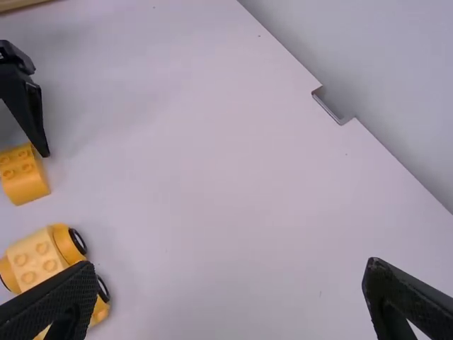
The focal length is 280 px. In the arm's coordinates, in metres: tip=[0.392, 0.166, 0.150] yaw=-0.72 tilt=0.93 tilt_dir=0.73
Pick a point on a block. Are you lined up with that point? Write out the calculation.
Block: pixel (24, 178)
Spot straight below the gripper: (198, 299)
Gap right in the image ~ -0.172 m
Gap up in the image ~ 0.105 m
Image right, in the arm's axes = (cos(yaw), sin(yaw)) = (cos(-0.72), sin(-0.72)) = (0.752, -0.659)
Image up, in the arm's axes = (-sin(yaw), cos(yaw)) = (0.659, 0.752)
Move = gap right * image right + gap up * image up = -0.172 * (0.752, -0.659) + 0.105 * (0.659, 0.752) = (-0.060, 0.192) m
Goal = tip + move = (0.392, 0.166) + (-0.060, 0.192) = (0.332, 0.358) m
Distance to move = sqrt((-0.060)**2 + 0.192**2) = 0.201 m
Lined up (within 0.02 m)? 0.201 >= 0.02, so no
